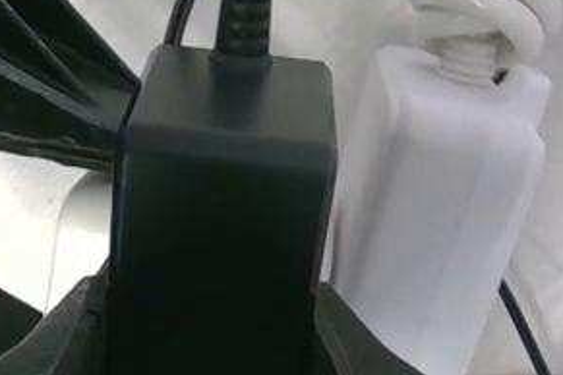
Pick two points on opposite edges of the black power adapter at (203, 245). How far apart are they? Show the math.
True span ≈ 2.9 cm
Edge pixels: (112, 234), (319, 260)
Span in pixels = sqrt((319 - 112)^2 + (260 - 234)^2) = 209 px
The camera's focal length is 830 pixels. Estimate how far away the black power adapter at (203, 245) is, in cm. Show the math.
Depth = focal length * true span / span in pixels = 830 * 2.9 / 209 = 11.5 cm
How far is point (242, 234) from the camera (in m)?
0.116
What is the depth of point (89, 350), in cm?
11.3
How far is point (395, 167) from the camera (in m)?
0.178
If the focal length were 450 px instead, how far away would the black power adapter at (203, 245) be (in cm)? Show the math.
Depth = focal length * true span / span in pixels = 450 * 2.9 / 209 = 6.2 cm
